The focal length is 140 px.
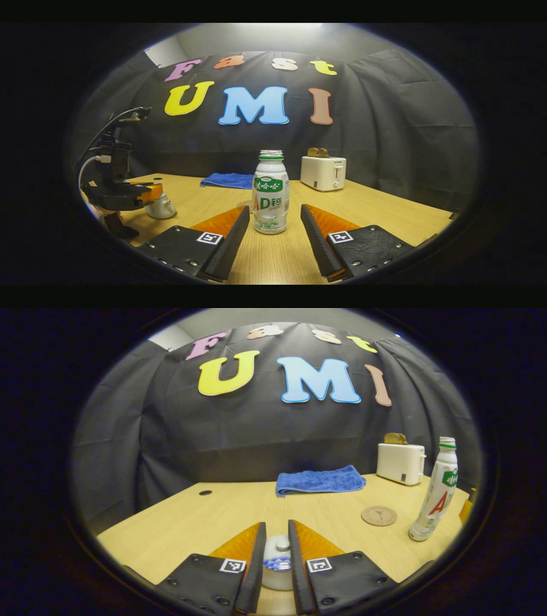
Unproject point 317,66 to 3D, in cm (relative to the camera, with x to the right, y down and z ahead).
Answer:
(30.9, -73.5, 64.4)

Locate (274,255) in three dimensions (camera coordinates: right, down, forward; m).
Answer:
(0.007, 0.136, 0.156)

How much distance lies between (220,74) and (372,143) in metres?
1.030

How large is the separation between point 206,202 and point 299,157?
1.591 feet

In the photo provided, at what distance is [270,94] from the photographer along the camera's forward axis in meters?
0.647

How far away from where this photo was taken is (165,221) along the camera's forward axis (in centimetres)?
20.7

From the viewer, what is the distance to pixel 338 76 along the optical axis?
0.649 meters

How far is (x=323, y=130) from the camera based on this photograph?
2.199 feet

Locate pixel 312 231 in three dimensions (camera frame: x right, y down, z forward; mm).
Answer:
(34, 59, 101)

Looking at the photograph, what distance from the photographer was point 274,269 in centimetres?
12.7

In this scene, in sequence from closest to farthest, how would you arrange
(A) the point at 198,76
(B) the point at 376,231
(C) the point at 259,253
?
(B) the point at 376,231
(C) the point at 259,253
(A) the point at 198,76

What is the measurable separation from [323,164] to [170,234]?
1.481 feet

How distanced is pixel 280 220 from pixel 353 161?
2.157 feet

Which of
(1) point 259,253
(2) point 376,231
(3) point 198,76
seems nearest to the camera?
(2) point 376,231

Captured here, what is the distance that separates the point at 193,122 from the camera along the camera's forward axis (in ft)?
2.157

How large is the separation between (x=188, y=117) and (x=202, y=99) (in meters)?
0.140

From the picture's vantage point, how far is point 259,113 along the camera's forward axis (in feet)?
2.153

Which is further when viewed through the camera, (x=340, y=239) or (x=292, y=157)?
(x=292, y=157)

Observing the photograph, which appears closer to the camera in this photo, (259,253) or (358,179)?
(259,253)

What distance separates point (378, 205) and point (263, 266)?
13.56 inches

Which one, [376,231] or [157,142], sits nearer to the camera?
[376,231]

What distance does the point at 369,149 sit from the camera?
0.674 metres

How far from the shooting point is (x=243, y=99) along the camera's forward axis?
64.7 centimetres
